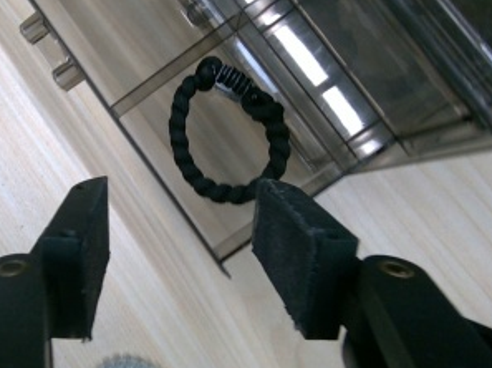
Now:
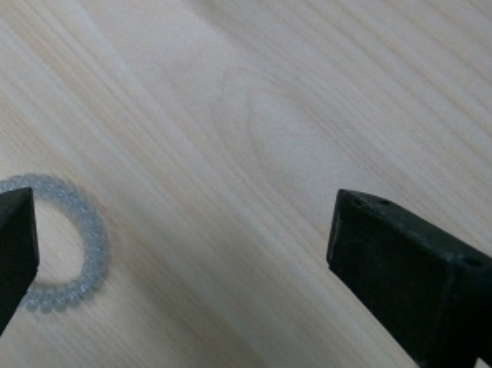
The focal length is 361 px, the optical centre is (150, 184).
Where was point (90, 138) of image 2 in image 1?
[178, 334]
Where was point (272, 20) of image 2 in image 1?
hidden
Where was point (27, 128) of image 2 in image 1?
[133, 317]
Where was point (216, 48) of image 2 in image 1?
hidden
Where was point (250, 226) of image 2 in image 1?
out of view
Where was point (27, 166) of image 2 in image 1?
[129, 346]
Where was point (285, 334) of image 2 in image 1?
out of view
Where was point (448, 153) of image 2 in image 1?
out of view
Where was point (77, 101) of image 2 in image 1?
[173, 304]
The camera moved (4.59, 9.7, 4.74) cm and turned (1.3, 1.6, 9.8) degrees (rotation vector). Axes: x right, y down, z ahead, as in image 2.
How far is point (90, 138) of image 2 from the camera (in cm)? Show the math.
In image 1: (178, 334)
Lens distortion: small
Without the rotation = (178, 334) rotated by (-1.3, -1.6, -9.8) degrees = (194, 337)
Shift in y = 337 - 138 = 199 px
Pixels from centre = 337 - 184 = 153 px
Depth = (focal length * move down - pixels from centre * move ahead) / shift = (361 * 9.7 - 153 * 4.74) / 199 = (3501.7 - 725.22) / 199 = 2776.48 / 199 = 14.0 cm
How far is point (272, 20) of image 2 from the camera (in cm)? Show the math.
In image 1: hidden, so can't triangulate
Estimated depth: about 14.0 cm
